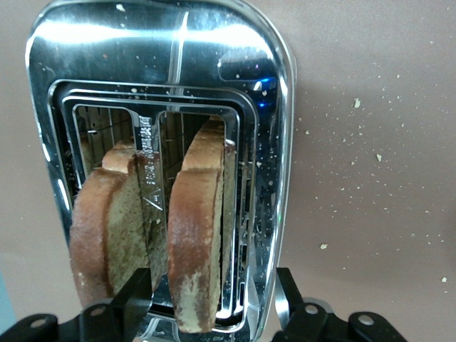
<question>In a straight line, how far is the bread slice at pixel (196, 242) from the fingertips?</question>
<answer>2.5 inches</answer>
